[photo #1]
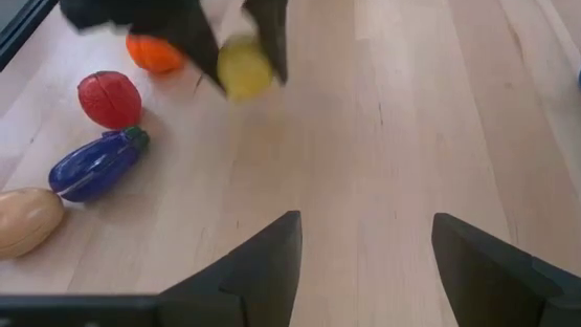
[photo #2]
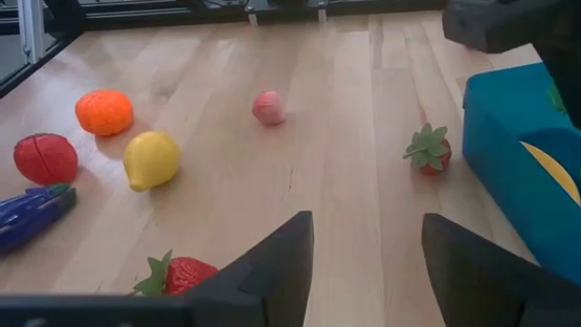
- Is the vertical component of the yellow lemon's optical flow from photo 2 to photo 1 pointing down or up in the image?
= up
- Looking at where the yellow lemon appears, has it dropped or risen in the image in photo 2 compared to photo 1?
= dropped
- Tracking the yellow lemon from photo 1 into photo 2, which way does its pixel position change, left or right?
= left
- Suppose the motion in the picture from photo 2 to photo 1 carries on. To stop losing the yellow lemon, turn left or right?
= right
